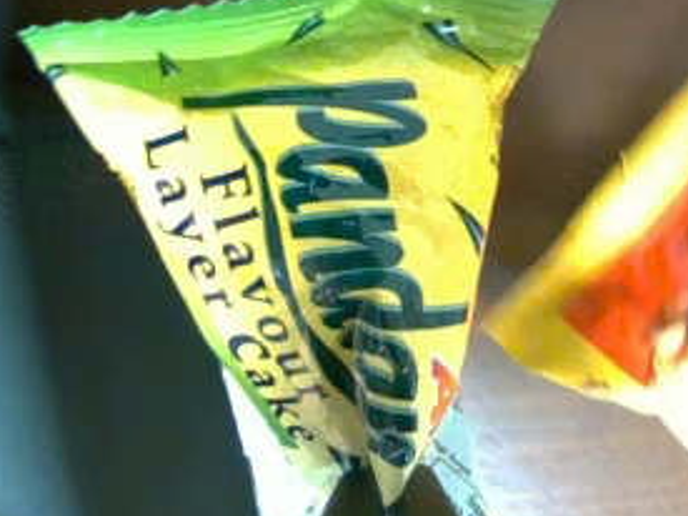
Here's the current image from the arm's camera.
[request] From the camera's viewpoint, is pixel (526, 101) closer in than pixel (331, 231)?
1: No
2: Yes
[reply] 1
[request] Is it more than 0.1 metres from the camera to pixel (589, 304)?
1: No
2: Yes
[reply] 2
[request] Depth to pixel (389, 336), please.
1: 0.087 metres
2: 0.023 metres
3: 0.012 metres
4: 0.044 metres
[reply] 1
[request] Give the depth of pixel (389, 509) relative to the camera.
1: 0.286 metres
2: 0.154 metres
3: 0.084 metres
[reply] 3
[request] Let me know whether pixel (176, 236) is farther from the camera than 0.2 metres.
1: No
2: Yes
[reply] 1
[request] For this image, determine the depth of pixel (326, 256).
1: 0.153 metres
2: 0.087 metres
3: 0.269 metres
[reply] 2
